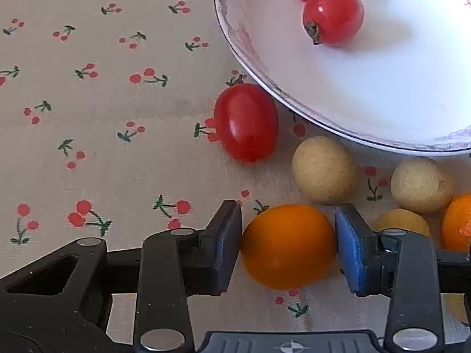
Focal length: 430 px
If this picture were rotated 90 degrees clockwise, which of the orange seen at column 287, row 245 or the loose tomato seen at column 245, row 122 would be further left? the orange
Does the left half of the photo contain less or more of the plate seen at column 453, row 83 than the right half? less
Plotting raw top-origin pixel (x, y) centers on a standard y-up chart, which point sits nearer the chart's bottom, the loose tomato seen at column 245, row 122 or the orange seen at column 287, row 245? the loose tomato
